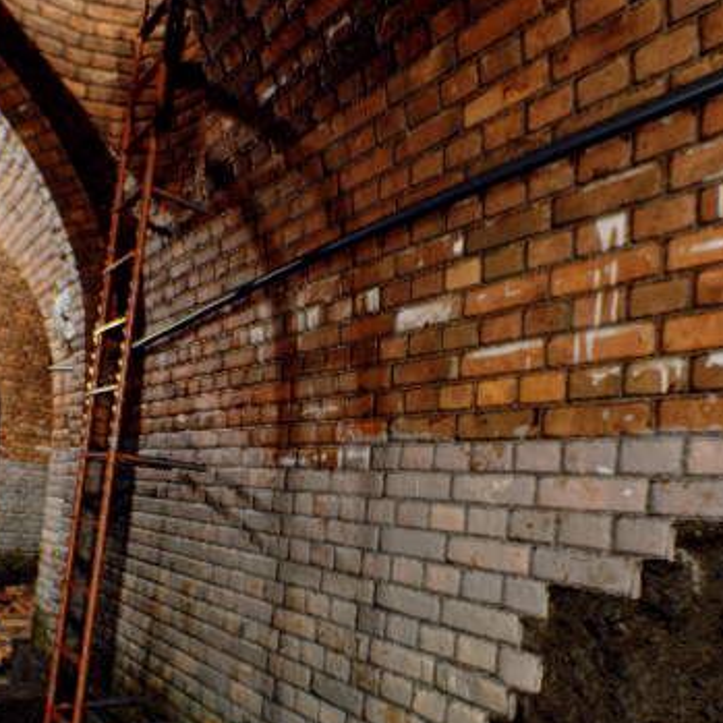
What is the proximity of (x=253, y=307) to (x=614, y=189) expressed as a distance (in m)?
1.78

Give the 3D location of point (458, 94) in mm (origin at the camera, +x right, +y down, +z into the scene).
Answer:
(295, -778, 2167)

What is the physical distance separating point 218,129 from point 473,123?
1.50 meters

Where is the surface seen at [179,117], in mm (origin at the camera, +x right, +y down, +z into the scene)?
(-982, -1277, 3902)

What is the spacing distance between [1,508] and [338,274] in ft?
28.4

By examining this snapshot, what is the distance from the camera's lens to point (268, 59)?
112 inches

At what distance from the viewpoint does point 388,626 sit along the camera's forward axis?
2.04m

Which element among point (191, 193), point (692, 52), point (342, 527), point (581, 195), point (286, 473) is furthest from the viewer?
point (191, 193)

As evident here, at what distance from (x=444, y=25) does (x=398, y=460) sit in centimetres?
132

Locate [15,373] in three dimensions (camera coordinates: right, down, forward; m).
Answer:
(-4.83, 0.23, 9.46)

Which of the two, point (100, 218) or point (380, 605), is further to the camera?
point (100, 218)

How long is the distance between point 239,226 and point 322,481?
136 centimetres

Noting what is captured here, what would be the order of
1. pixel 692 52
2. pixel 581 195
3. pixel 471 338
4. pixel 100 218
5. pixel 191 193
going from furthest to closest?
pixel 100 218, pixel 191 193, pixel 471 338, pixel 581 195, pixel 692 52

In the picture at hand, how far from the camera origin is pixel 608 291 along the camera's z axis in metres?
1.69

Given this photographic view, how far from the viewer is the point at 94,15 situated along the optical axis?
4.18 metres

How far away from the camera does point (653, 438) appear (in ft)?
4.95

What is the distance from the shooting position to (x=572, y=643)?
1524 mm

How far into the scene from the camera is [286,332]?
2.86 meters

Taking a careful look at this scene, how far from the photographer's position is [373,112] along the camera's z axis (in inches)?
96.9

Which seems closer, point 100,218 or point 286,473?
point 286,473

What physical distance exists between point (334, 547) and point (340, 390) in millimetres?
585

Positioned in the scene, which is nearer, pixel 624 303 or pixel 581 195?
pixel 624 303

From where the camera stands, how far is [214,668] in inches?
111
